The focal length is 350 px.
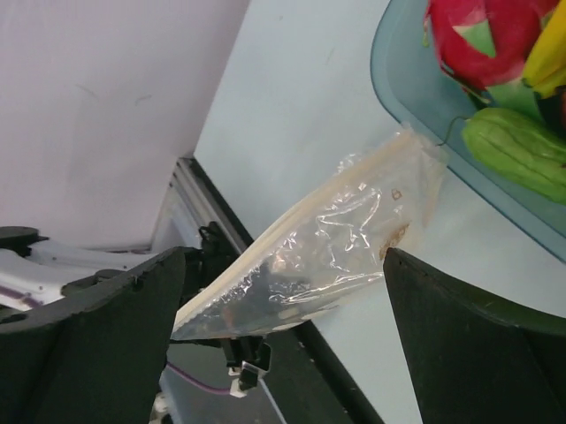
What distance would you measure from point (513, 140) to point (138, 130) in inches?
26.25

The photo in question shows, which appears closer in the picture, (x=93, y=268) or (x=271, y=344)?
(x=93, y=268)

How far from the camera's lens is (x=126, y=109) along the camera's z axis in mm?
668

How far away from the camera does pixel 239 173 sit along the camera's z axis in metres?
0.64

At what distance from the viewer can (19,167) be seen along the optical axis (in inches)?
24.99

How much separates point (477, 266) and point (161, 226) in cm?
74.7

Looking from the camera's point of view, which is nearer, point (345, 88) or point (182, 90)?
point (345, 88)

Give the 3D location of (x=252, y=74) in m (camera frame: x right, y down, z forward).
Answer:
(-0.061, -0.249, 0.614)

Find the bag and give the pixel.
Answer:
[326,252]

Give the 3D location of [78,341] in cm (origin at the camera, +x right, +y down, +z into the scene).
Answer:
(-4.6, 2.8, 7.5)

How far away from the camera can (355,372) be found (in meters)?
0.45

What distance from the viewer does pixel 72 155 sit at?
0.67m

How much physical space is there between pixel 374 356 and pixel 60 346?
0.42 m

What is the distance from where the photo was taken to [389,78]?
1.107ft

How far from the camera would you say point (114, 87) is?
62.9 cm

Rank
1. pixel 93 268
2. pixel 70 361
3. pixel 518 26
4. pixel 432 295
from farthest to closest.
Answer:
pixel 93 268 → pixel 518 26 → pixel 432 295 → pixel 70 361

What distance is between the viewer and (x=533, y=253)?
30.8 centimetres

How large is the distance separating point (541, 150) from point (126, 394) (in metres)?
0.30
